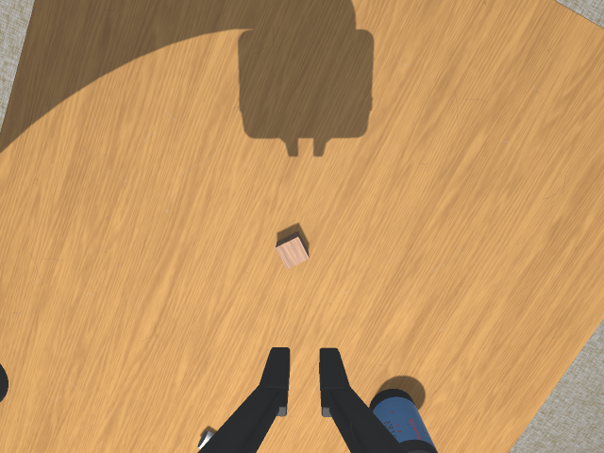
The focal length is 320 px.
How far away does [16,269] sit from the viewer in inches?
14.92

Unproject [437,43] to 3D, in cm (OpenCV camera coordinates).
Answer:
(14.0, -18.9, 33.5)

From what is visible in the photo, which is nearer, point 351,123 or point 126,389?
point 351,123

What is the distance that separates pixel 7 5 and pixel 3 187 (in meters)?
0.98

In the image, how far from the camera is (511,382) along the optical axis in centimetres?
42.2

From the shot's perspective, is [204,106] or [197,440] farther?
[197,440]

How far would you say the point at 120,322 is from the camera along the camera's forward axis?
39.5cm

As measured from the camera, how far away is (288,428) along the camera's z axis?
16.98 inches

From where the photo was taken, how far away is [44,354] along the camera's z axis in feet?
1.32

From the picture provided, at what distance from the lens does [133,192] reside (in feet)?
1.19

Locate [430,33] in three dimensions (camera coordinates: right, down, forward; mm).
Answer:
(132, -198, 332)

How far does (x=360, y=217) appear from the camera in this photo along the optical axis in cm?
37.2

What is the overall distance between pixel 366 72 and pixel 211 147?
7.20 inches

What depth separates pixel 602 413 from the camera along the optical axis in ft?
4.15

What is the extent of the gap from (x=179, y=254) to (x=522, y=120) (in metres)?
0.41

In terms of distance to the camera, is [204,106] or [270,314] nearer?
[204,106]

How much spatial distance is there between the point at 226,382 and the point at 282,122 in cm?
32.8
